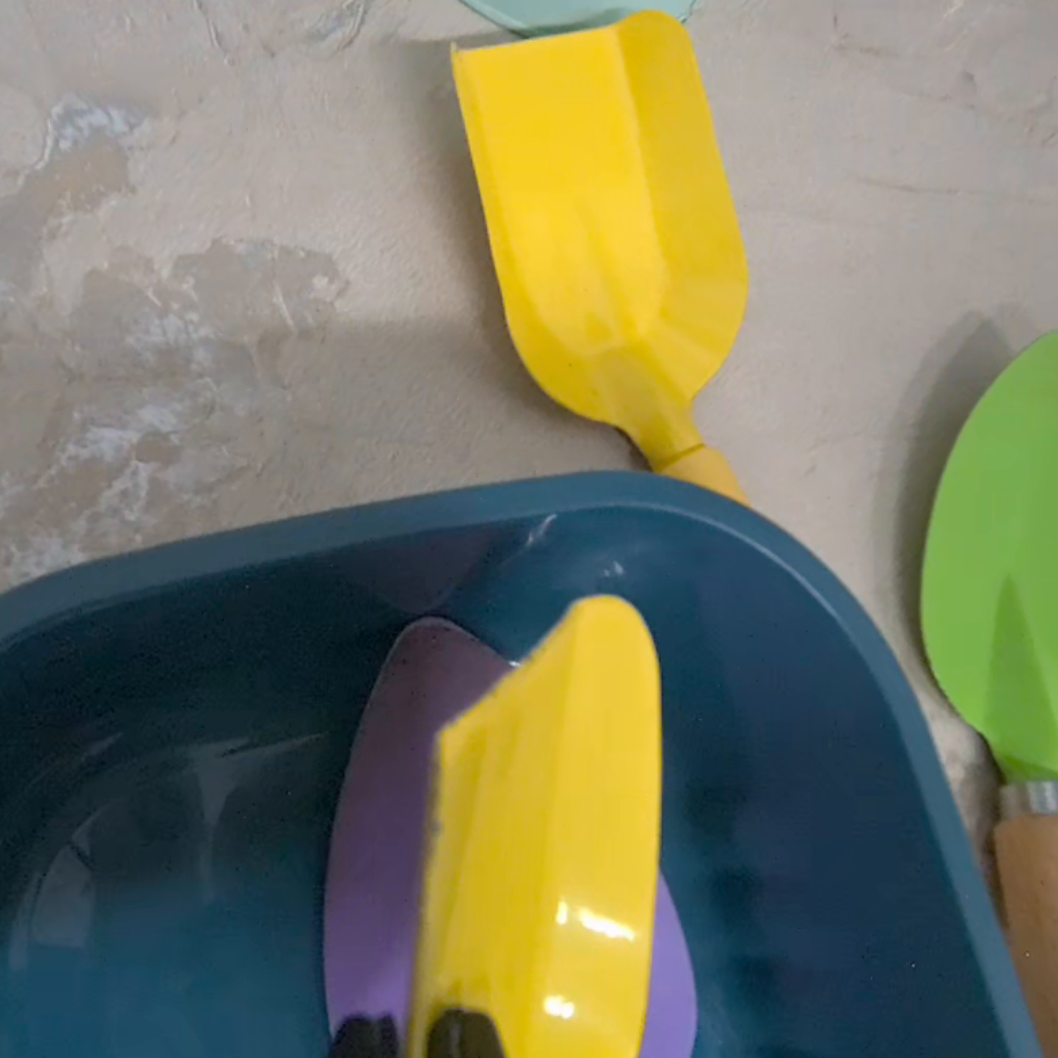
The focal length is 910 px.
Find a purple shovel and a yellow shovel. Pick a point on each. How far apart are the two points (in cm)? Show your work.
Purple shovel: pixel (441, 666), depth: about 17.1 cm
Yellow shovel: pixel (586, 107), depth: about 22.0 cm
Gap across the image: about 12.6 cm
Depth gap = 22.0 - 17.1 = 4.9 cm
Distance = sqrt(gap across the image^2 + depth gap^2) = sqrt(12.6^2 + 4.9^2) = 13.5 cm
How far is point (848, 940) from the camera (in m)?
0.156
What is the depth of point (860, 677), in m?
0.142
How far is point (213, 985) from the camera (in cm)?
16.1
